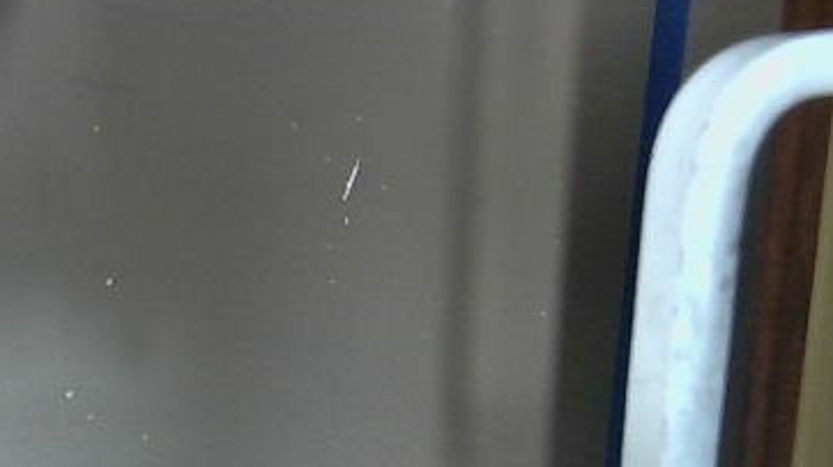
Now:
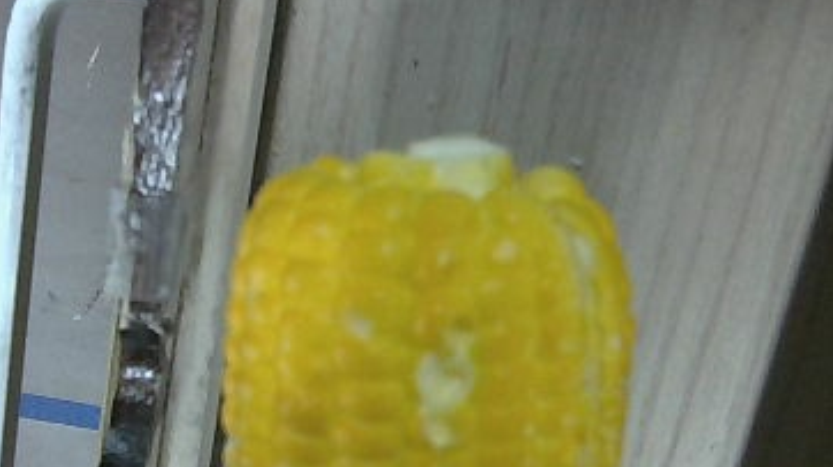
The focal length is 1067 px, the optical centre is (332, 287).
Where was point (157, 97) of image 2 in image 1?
out of view
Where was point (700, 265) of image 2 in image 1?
out of view
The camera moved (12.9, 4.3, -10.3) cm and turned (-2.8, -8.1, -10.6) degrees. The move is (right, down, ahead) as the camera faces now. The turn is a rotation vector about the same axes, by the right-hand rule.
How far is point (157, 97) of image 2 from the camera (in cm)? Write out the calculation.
In image 1: out of view, so can't triangulate
Depth ≈ 18.5 cm
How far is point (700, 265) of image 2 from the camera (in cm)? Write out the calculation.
In image 1: out of view, so can't triangulate
Depth ≈ 26.8 cm
